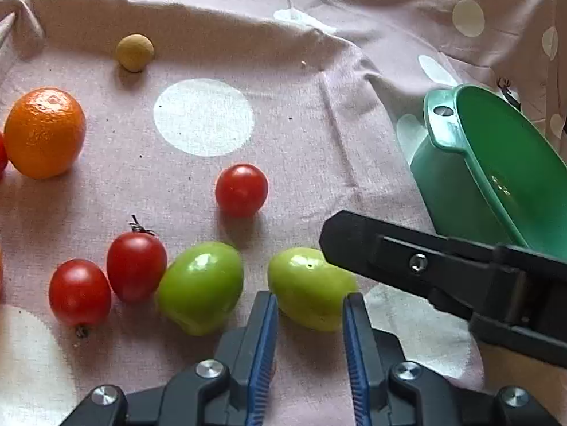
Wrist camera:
Width of the small green fruit at column 198, row 294 please. (Unit: meters) Tell me briefly.
=> Roughly 0.031 metres.
